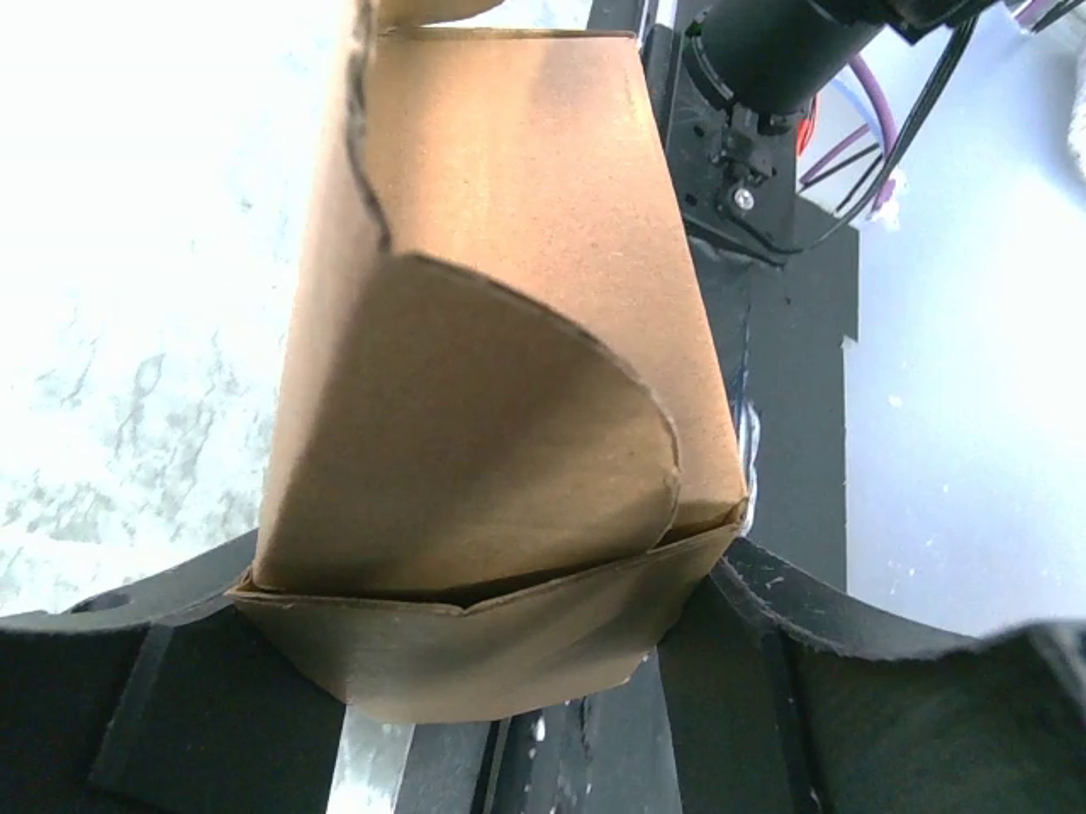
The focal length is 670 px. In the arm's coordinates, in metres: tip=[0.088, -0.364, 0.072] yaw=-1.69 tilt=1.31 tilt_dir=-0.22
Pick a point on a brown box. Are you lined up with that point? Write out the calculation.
Brown box: pixel (503, 499)
Where the gripper would land if lowered straight down: (514, 490)
Error right in the picture ≈ -0.024 m
Error up in the picture ≈ -0.022 m
Picture right, in the arm's axes = (cos(yaw), sin(yaw)) = (cos(-1.69), sin(-1.69)) = (-0.119, -0.993)
Picture up, in the arm's axes = (-sin(yaw), cos(yaw)) = (0.993, -0.119)
Move = error right × picture right + error up × picture up = -0.024 × (-0.119, -0.993) + (-0.022) × (0.993, -0.119) = (-0.019, 0.026) m
New position = tip + move = (0.088, -0.364) + (-0.019, 0.026) = (0.069, -0.338) m
Length of the move = √((-0.019)² + 0.026²) = 0.032 m
Lined up (within 0.02 m)? 0.032 ≥ 0.02, so no
